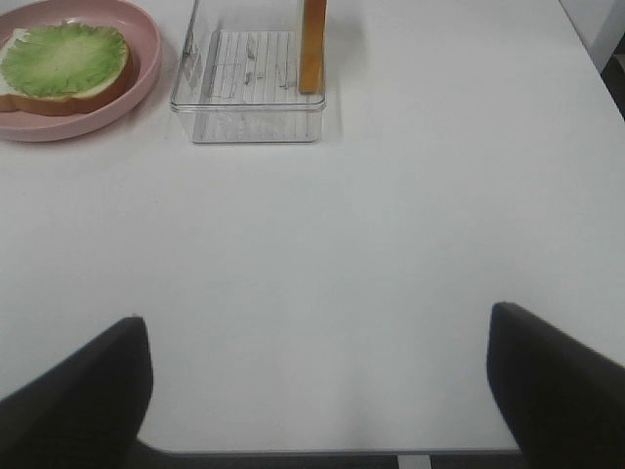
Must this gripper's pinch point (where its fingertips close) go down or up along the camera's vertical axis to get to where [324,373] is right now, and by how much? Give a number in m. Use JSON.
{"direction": "down", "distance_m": 0.073}

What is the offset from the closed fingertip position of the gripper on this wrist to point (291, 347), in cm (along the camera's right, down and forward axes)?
(-1.5, 5.9, 21.9)

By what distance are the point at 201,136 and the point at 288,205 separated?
0.357 ft

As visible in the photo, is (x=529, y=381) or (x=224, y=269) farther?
(x=224, y=269)

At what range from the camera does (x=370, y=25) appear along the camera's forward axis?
55.5cm

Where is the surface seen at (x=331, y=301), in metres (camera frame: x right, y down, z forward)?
(0.014, 0.062, 0.358)

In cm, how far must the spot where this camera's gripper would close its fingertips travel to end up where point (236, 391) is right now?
22.4

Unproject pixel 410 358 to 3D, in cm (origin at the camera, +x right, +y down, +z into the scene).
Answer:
(6.7, 9.6, 33.4)

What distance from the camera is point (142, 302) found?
36.0 cm

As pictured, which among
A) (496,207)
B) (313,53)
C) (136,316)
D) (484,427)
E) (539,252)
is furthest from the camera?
(313,53)

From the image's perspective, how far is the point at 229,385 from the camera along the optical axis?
32.5cm

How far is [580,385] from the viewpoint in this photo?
83mm

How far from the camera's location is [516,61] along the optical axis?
516mm

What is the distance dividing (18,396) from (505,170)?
0.41 m

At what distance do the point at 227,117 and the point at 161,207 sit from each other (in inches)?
3.73

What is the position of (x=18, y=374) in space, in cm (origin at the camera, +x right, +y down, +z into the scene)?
(-19.7, 10.5, 33.0)

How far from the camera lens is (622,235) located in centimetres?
39.0

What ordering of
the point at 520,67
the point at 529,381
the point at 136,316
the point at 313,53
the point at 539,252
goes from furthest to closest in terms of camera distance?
the point at 520,67, the point at 313,53, the point at 539,252, the point at 136,316, the point at 529,381

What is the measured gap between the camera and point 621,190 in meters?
0.42

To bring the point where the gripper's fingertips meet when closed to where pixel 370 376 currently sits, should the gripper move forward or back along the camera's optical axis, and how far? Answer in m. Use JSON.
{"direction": "forward", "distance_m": 0.207}

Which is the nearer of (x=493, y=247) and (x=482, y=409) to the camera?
(x=482, y=409)

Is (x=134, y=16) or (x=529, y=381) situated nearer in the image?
(x=529, y=381)

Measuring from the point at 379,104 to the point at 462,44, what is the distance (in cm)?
13.4

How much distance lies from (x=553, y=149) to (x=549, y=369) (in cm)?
40.0

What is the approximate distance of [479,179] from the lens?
424 mm

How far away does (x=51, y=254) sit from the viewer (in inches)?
15.14

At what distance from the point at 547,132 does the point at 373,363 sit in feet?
0.92
